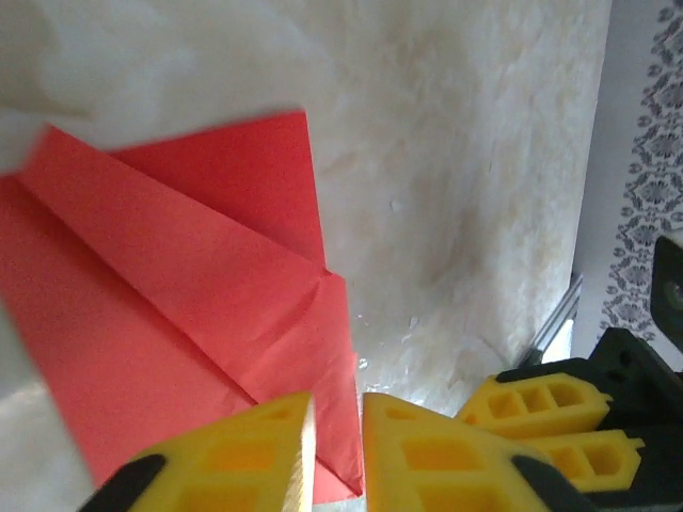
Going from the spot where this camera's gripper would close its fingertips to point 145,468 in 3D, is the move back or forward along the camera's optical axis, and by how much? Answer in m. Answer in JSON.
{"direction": "back", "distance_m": 0.033}

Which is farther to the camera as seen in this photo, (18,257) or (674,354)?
(674,354)

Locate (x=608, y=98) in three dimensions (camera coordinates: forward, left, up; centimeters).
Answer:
(54.1, -35.7, 21.0)

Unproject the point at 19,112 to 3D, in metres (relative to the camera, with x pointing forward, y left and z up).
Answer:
(0.085, 0.064, 0.030)

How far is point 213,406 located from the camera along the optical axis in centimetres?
13.8

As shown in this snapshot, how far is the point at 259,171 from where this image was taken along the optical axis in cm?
13.4

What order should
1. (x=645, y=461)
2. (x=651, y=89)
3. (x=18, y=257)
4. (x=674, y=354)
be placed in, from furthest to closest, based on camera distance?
(x=674, y=354)
(x=651, y=89)
(x=645, y=461)
(x=18, y=257)

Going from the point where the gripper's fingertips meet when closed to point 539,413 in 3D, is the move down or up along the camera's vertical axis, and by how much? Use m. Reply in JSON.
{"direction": "down", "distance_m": 0.022}

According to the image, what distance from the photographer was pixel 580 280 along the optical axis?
62.9cm

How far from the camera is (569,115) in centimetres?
41.1

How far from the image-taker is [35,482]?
0.331 feet

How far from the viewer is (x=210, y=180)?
12.1cm

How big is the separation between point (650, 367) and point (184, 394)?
172 mm

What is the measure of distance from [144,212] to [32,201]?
0.081 feet

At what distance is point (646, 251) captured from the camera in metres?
0.57

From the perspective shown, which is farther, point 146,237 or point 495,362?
point 495,362

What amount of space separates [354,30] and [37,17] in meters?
0.10

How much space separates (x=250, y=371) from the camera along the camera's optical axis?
0.14 metres

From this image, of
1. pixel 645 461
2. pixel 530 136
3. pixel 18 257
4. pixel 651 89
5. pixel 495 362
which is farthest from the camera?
pixel 651 89

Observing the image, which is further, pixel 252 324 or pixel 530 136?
pixel 530 136

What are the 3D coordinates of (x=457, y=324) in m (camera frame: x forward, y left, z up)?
(0.289, -0.085, -0.045)

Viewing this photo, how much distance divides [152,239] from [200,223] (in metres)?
0.01

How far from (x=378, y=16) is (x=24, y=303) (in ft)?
0.51

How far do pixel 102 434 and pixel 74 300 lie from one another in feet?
0.13

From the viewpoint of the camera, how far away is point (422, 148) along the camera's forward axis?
208mm

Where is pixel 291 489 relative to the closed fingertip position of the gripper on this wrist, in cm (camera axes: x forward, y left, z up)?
(-3.5, 0.7, 0.2)

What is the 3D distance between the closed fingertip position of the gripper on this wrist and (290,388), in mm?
73
